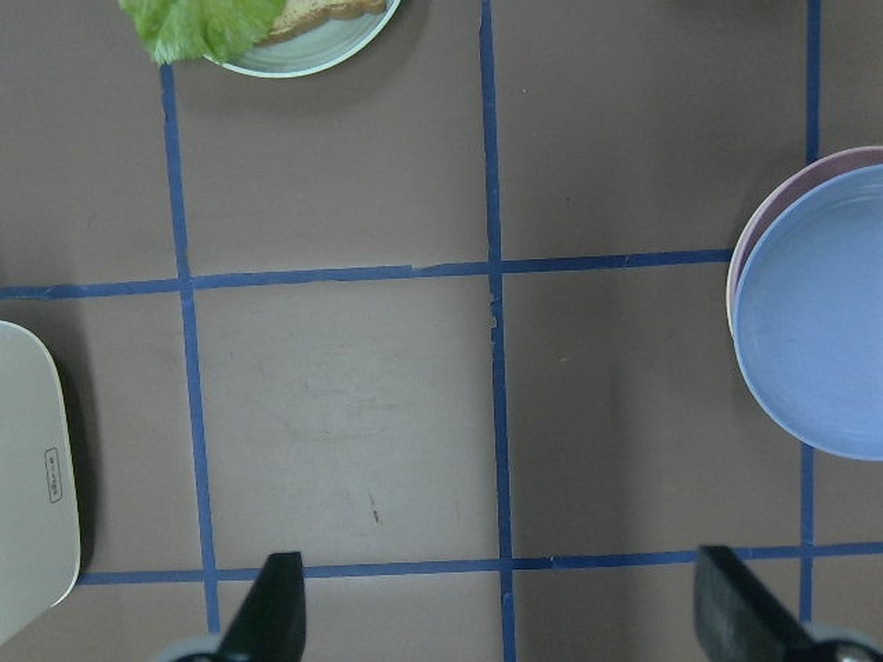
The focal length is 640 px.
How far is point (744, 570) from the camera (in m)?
0.132
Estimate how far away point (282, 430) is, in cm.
50.6
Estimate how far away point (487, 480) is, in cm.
50.8
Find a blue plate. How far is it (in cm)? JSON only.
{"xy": [807, 309], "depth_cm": 48.5}
